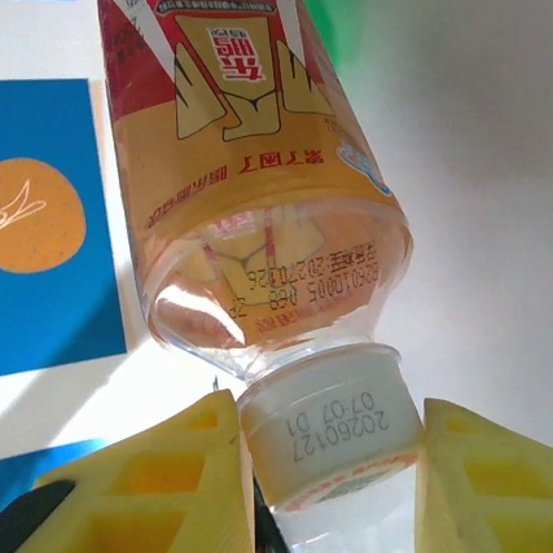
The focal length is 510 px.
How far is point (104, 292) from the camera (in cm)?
76.3
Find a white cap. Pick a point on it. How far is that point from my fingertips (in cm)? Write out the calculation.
Where the fingertips would meet: at (336, 426), depth ≈ 9.4 cm
White cap: at (333, 426), depth ≈ 8.3 cm
Ahead = object depth - fingertip depth = 8.3 - 9.4 = -1.1 cm
Right of the fingertips ≈ -0.1 cm
Down from the fingertips ≈ -0.4 cm
Straight-line distance = √(ahead² + right² + down²) = √((-1.1)² + (-0.1)² + (-0.4)²) = 1.2 cm
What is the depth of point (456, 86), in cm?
14.4
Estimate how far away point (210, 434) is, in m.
0.077
